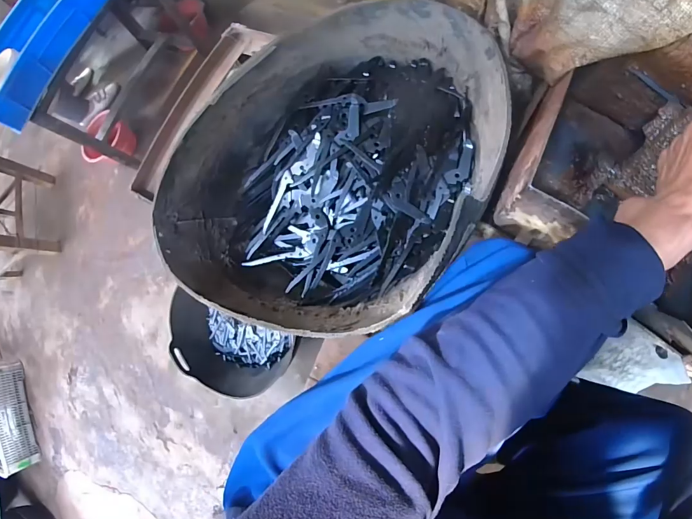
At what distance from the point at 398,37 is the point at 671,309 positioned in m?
0.574

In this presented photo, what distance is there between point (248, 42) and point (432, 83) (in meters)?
0.427

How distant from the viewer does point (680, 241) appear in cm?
17.2

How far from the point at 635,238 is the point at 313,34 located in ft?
1.439

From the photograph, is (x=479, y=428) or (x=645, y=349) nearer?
(x=479, y=428)

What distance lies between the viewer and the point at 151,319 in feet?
4.424

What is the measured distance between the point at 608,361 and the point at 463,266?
368 mm

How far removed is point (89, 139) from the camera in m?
1.063

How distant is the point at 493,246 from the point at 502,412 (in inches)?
5.64

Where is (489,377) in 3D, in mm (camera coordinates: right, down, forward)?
(78, 64, 196)

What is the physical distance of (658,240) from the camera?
177 millimetres

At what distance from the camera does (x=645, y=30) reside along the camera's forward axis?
0.774 ft

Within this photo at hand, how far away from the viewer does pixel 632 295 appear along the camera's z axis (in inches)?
7.36

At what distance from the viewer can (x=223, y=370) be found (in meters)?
1.131

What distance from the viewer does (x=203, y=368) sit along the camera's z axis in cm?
109.7

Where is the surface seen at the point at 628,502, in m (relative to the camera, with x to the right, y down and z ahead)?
(0.257, 0.222, 0.237)

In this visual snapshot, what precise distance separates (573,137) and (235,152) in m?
0.485

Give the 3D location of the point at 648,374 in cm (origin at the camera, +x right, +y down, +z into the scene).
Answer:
(45.7, 16.7, 44.2)

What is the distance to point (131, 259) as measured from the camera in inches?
53.21
